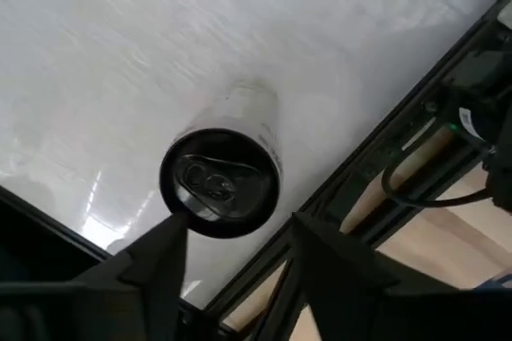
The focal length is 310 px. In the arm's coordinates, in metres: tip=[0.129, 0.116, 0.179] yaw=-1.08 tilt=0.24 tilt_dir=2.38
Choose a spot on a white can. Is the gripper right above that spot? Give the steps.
White can: at (222, 164)
Where the gripper would land: (255, 174)
Gap right in the image ≈ -0.016 m
Gap up in the image ≈ 0.004 m
Image right, in the arm's axes = (cos(yaw), sin(yaw)) = (cos(-1.08), sin(-1.08)) = (0.471, -0.882)
Image up, in the arm's axes = (-sin(yaw), cos(yaw)) = (0.882, 0.471)
Move = gap right * image right + gap up * image up = -0.016 * (0.471, -0.882) + 0.004 * (0.882, 0.471) = (-0.004, 0.016) m
Goal = tip + move = (0.129, 0.116) + (-0.004, 0.016) = (0.125, 0.132) m
Distance to move = sqrt((-0.004)^2 + 0.016^2) = 0.016 m
Lined up (within 0.02 m)? 0.016 < 0.02, so yes
